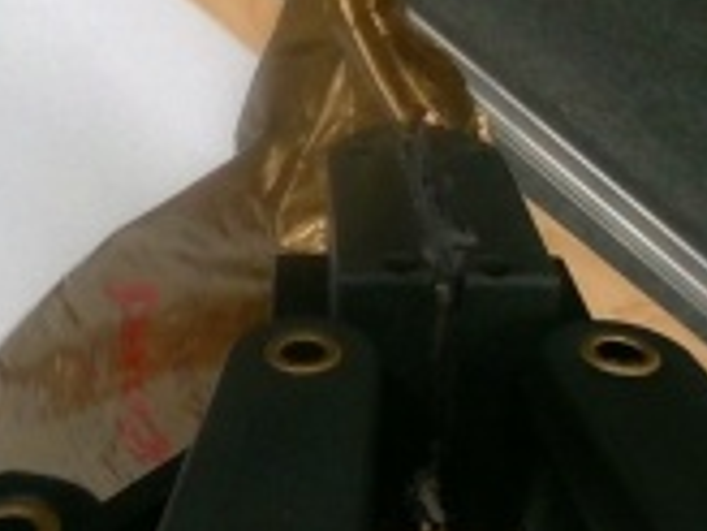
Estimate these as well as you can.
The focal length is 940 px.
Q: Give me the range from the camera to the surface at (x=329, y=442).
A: 2.6 inches
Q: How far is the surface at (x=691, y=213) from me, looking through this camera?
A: 56.2 inches
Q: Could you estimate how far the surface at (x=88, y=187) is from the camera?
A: 15.8 inches
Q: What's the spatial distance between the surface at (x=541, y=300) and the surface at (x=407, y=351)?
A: 0.5 inches
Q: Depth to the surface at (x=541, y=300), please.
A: 3.2 inches
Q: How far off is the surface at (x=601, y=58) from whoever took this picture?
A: 59.8 inches
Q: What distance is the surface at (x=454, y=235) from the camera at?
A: 3.4 inches
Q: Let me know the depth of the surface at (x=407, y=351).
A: 3.2 inches
